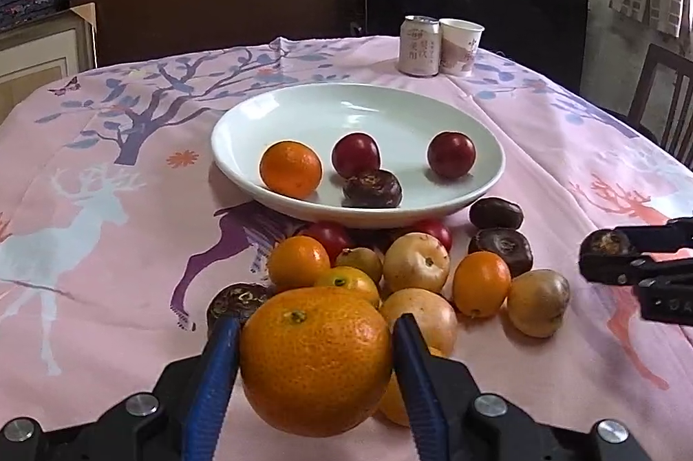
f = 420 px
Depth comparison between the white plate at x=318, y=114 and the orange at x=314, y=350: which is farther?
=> the white plate
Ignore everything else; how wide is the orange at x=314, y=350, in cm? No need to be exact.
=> 4 centimeters
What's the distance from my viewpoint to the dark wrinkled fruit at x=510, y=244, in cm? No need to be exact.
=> 26 centimeters
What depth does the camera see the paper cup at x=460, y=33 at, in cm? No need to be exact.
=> 58 centimeters
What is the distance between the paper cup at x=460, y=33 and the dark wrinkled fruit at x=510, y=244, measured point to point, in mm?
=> 447 millimeters
